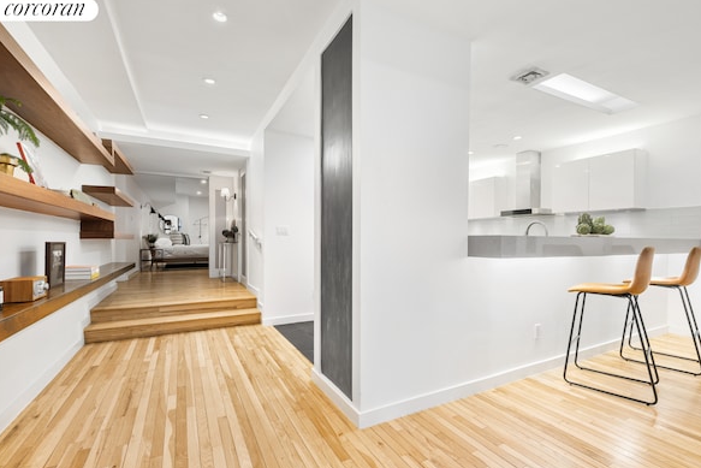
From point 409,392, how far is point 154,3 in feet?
10.0

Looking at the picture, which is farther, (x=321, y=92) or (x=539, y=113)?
(x=539, y=113)

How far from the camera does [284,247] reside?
4.43 metres

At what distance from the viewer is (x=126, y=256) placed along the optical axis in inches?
278

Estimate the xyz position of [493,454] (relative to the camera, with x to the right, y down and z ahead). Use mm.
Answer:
(750, 1150, 1739)

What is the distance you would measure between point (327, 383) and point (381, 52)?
224 cm

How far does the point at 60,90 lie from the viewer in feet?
10.1

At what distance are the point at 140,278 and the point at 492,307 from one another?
23.3 feet

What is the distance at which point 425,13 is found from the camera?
6.79 feet

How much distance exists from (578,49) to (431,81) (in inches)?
53.7

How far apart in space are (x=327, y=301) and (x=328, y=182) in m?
0.88

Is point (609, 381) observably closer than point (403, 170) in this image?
No

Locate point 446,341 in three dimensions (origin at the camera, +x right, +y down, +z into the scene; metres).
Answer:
(0.65, 0.72, 2.24)

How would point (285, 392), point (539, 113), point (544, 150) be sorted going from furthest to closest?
point (544, 150) > point (539, 113) > point (285, 392)

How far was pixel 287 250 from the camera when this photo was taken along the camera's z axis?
4452 mm

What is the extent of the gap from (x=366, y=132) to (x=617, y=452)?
222 cm

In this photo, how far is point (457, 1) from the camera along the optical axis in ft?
6.51

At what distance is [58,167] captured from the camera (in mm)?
3004

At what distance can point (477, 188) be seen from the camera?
632 centimetres

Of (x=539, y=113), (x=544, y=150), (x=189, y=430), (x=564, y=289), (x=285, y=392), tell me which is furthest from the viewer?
(x=544, y=150)

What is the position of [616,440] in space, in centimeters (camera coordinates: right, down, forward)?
(150, 116, 186)

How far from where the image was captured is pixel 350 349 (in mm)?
2106

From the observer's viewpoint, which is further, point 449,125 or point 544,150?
point 544,150
